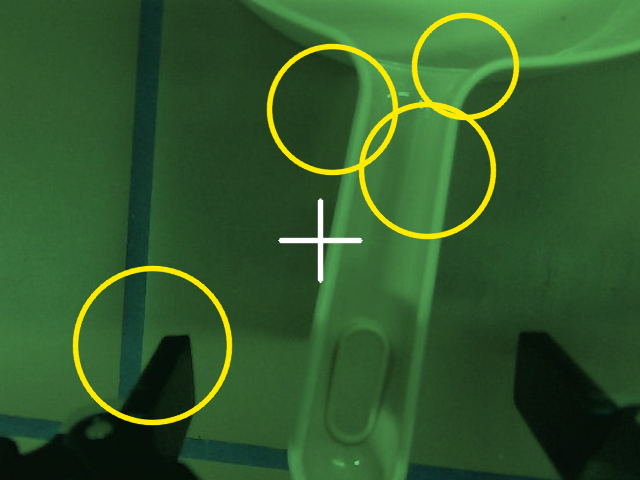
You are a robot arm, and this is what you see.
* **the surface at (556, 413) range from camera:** 12.4 cm
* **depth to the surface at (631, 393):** 21.8 cm
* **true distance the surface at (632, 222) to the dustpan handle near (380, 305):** 11.3 cm
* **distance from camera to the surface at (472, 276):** 22.2 cm
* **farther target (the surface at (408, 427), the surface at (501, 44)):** the surface at (501, 44)
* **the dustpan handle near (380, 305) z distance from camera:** 20.0 cm
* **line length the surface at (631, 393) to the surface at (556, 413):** 12.0 cm
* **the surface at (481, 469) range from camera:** 21.9 cm
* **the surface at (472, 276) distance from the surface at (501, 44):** 9.7 cm
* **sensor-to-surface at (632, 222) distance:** 22.1 cm
